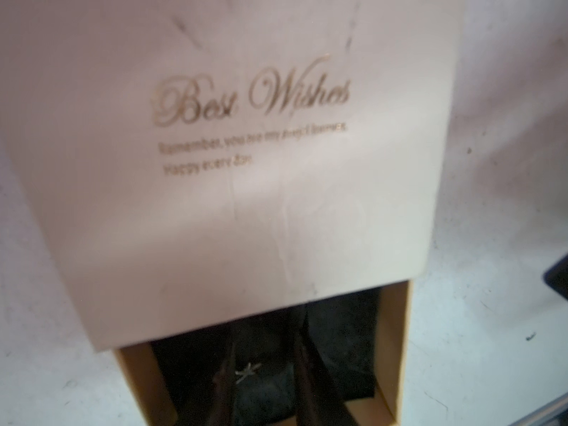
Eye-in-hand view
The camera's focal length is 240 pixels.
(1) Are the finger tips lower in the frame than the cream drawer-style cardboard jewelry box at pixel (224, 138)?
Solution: Yes.
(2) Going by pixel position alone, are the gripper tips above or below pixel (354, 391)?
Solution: In the picture, the gripper tips are above pixel (354, 391).
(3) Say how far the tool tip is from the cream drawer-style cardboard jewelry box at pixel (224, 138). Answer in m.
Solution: Measured at the fingertips, my distance to the cream drawer-style cardboard jewelry box at pixel (224, 138) is 0.078 m.
